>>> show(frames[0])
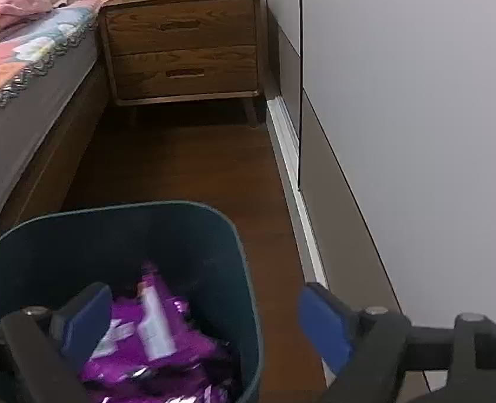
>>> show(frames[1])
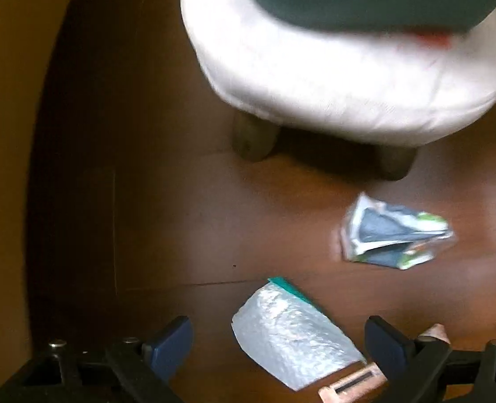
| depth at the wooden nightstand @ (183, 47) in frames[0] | 125.9 cm |
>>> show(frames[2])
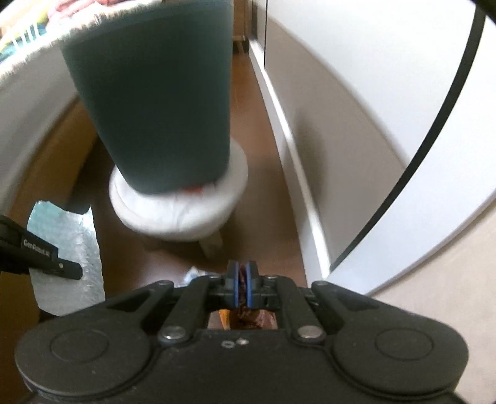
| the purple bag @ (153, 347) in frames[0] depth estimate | 34.8 cm |
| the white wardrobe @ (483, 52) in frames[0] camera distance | 22.6 cm |
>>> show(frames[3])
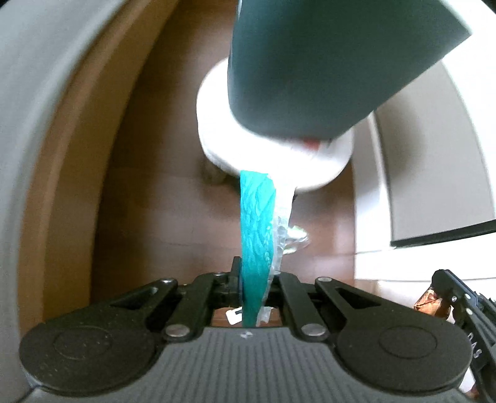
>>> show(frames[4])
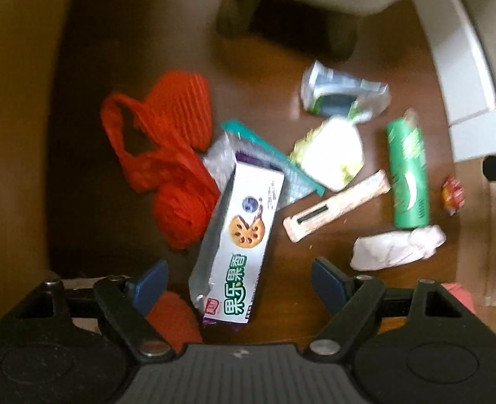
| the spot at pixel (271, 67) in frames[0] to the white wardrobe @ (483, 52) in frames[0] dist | 120.9 cm |
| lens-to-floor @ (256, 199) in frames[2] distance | 59.3 cm |
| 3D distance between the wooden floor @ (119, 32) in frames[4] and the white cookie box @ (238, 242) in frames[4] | 31.7 cm |
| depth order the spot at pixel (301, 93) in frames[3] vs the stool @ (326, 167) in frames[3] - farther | the stool @ (326, 167) in frames[3] |
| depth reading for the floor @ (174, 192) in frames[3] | 44.9 cm |
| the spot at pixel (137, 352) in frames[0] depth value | 35.2 cm |
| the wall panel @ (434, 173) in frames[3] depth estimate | 30.5 cm |
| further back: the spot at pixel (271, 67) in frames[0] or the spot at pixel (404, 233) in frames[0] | the spot at pixel (271, 67) in frames[0] |
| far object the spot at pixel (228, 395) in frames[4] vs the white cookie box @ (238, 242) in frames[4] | the white cookie box @ (238, 242) in frames[4] |
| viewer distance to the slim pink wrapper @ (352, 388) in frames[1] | 29.6 cm |
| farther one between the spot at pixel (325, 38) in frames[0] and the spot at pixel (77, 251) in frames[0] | the spot at pixel (325, 38) in frames[0] |
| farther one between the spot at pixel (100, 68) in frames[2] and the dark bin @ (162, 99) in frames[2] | the dark bin @ (162, 99) in frames[2] |
